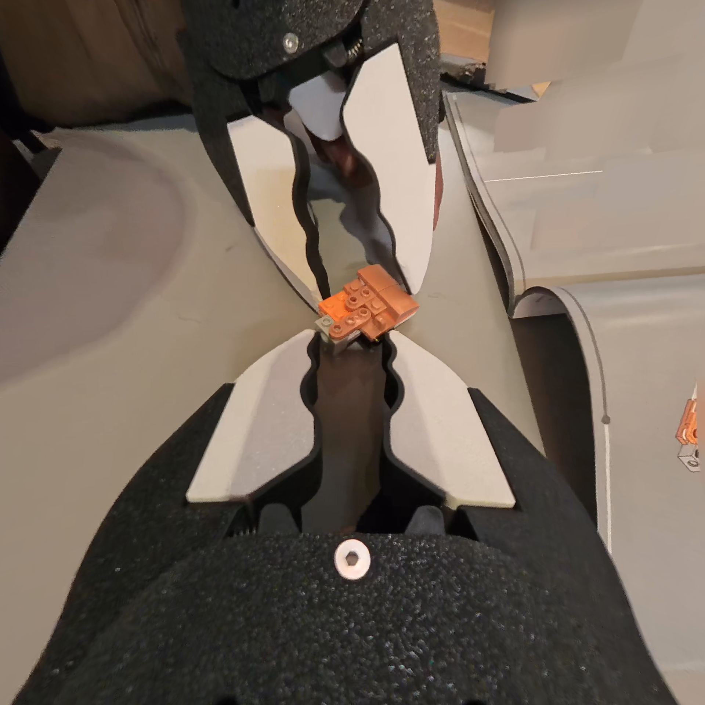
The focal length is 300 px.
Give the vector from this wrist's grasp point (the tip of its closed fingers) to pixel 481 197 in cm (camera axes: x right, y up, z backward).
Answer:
(8.3, 9.0, -4.3)

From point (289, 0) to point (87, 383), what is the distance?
195 mm

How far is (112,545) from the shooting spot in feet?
0.177

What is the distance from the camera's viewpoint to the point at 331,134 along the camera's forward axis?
0.147 meters

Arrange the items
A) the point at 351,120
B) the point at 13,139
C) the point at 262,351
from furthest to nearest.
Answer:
1. the point at 13,139
2. the point at 262,351
3. the point at 351,120

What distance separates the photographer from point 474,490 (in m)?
0.065

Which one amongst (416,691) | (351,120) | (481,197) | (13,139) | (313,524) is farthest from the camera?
(13,139)

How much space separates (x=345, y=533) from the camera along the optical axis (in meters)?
0.136

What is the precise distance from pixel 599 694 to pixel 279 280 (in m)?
0.184

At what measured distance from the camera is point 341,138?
0.516ft

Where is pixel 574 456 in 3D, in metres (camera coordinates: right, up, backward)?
(0.109, -0.051, -0.145)

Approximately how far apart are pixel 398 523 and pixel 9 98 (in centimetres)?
34.4

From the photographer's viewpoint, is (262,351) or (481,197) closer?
(262,351)

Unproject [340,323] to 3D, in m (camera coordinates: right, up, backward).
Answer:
(-0.006, 0.014, -0.140)

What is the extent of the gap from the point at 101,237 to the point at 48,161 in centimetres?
10.2

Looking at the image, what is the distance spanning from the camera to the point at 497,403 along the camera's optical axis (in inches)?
6.07

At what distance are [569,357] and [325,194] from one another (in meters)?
0.181

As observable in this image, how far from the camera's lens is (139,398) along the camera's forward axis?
15.8 cm

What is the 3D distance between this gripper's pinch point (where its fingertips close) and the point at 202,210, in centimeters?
14.4

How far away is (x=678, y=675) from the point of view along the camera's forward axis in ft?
0.384

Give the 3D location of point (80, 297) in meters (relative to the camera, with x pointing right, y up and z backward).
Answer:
(-0.164, 0.033, -0.179)

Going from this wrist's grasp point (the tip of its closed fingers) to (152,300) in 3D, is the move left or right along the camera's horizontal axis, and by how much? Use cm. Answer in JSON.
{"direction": "left", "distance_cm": 12.0}

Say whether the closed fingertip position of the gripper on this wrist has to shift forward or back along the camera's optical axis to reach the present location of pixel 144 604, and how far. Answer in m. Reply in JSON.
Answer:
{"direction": "back", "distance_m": 0.100}

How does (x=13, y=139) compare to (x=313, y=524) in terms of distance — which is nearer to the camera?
(x=313, y=524)

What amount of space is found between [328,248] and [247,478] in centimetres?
15.5

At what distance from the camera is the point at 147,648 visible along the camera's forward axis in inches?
1.59
